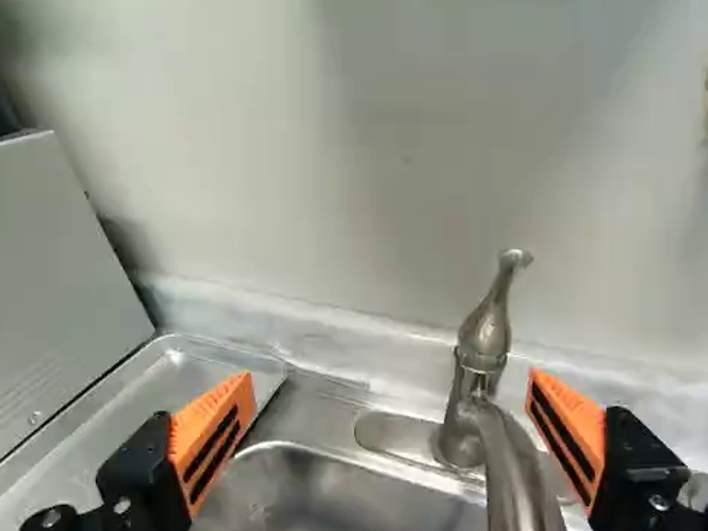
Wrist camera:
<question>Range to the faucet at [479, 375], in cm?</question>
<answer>28.3 cm.</answer>
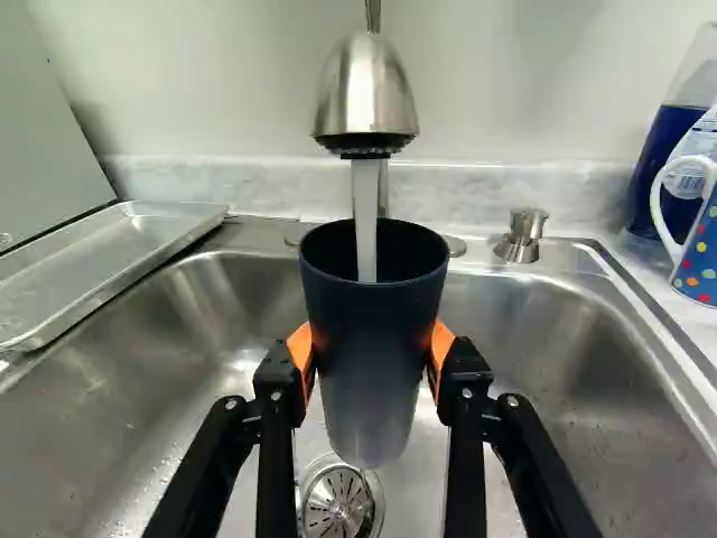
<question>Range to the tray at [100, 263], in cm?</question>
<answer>36.0 cm.</answer>
